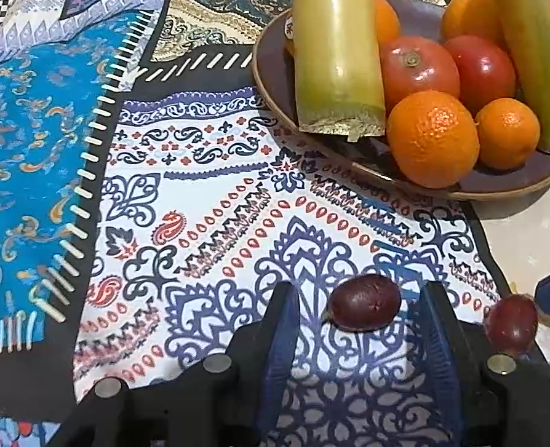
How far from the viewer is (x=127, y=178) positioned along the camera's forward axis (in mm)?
167

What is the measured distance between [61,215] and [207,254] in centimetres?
7.8

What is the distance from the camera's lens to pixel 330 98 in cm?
13.0

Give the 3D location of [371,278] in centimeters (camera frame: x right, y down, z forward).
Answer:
(3.2, 1.9, 12.3)

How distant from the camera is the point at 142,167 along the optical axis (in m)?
0.170

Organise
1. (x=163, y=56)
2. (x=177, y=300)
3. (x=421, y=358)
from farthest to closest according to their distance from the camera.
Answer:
1. (x=163, y=56)
2. (x=177, y=300)
3. (x=421, y=358)

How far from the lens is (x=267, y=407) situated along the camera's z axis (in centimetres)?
7.7

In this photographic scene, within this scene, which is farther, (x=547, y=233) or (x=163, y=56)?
(x=163, y=56)

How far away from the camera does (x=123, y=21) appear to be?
243 millimetres

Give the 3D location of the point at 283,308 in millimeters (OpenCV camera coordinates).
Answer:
(2, 24, 106)

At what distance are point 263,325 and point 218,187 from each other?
0.083 metres

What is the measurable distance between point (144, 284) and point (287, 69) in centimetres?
12.7

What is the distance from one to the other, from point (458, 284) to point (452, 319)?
0.158 ft

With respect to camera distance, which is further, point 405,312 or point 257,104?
point 257,104

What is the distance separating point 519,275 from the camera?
13.5 centimetres

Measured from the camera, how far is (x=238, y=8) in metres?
0.232

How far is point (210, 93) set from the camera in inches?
7.65

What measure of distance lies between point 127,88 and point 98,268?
0.109m

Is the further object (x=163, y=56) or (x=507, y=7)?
(x=163, y=56)

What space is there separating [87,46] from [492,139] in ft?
0.899

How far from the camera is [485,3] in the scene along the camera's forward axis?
0.539 feet

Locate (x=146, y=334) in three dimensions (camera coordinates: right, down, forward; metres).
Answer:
(-0.048, 0.040, 0.128)

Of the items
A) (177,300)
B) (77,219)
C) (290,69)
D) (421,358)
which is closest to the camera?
(421,358)
